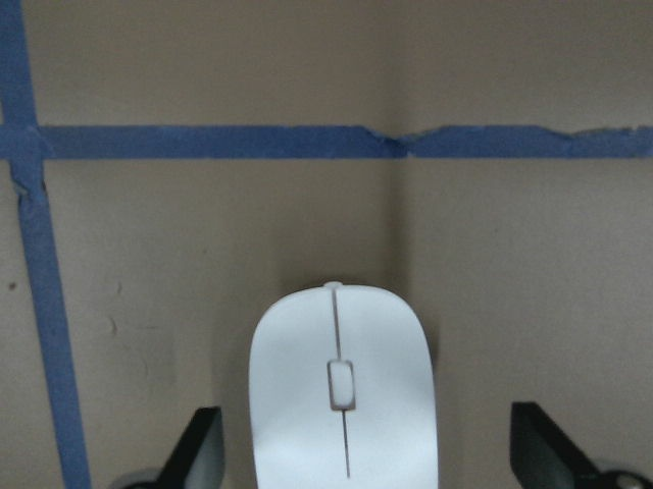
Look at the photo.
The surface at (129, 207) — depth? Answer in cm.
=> about 15cm
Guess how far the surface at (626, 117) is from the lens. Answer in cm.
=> about 14cm
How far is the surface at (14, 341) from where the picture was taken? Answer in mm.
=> about 157mm
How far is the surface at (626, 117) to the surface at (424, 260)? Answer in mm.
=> about 75mm
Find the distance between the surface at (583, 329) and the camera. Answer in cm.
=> about 16cm
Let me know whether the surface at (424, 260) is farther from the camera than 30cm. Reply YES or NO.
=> NO
